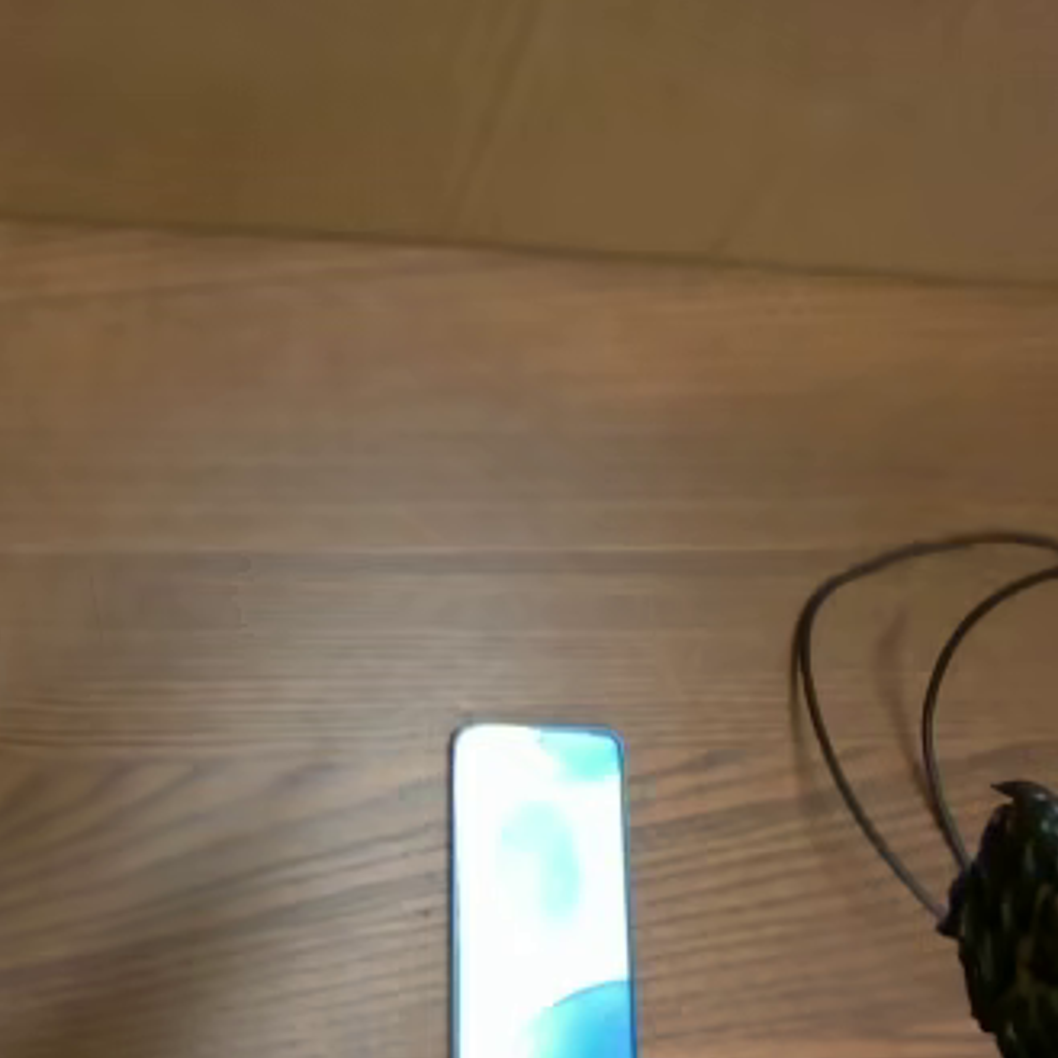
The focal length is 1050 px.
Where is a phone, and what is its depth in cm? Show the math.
Location: (538, 783)
Opposite edges: (455, 903), (628, 903)
Size in pixels = 628 - 455 = 173 px
Physical size ≈ 7.4 cm
Distance = focal length × physical size / size in pixels = 1050 × 7.4 / 173 = 44.9 cm
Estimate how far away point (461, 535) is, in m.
0.488
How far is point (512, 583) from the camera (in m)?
0.484
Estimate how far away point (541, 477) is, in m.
0.504
